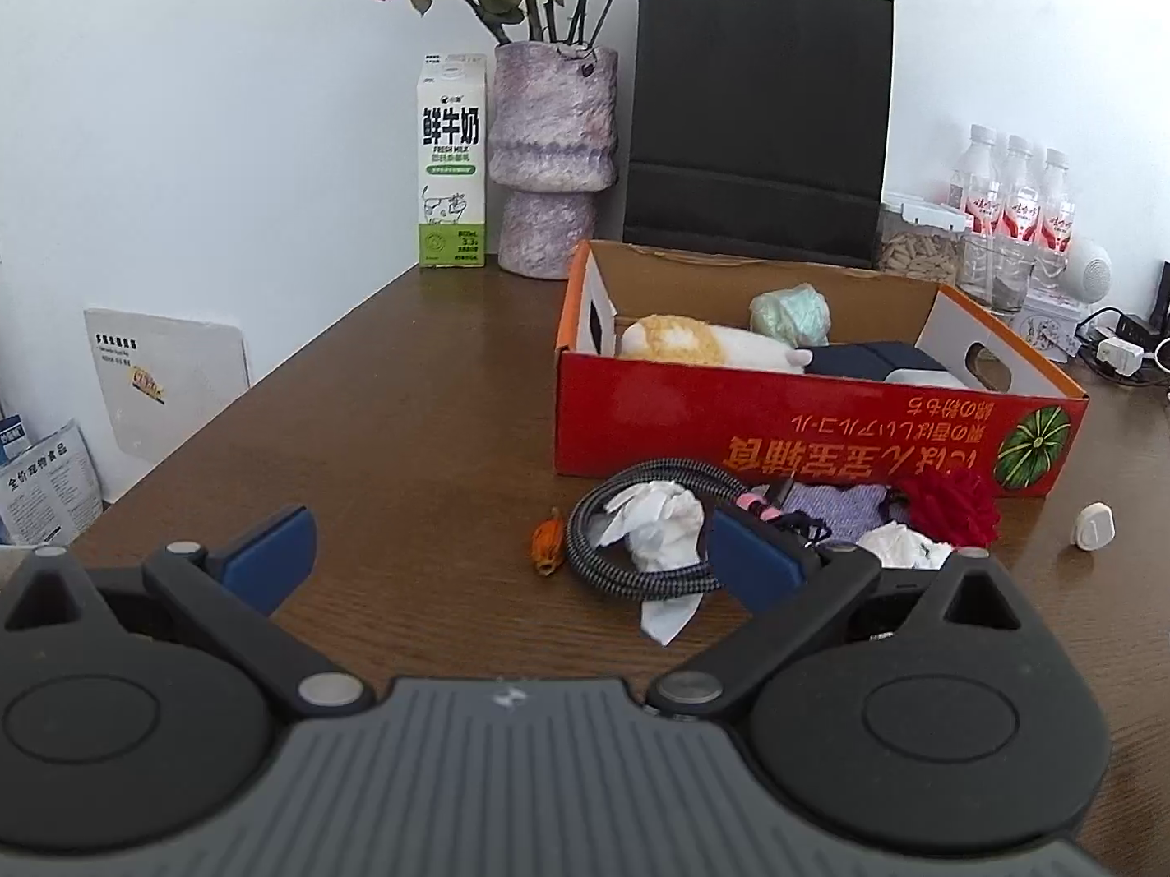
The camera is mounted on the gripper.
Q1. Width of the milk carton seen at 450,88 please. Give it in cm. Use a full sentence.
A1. The physical width of the milk carton seen at 450,88 comes out to 7.0 cm.

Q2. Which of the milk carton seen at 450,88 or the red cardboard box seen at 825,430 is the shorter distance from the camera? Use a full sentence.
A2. Depth-wise, of the milk carton seen at 450,88 and the red cardboard box seen at 825,430, the nearer is the red cardboard box.

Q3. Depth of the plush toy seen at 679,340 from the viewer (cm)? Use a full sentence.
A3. The distance from the camera to the plush toy seen at 679,340 is 34.1 cm.

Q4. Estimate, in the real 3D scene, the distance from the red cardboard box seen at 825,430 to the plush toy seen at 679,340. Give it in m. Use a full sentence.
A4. As the crow flies, the red cardboard box seen at 825,430 to the plush toy seen at 679,340 is 0.100 m.

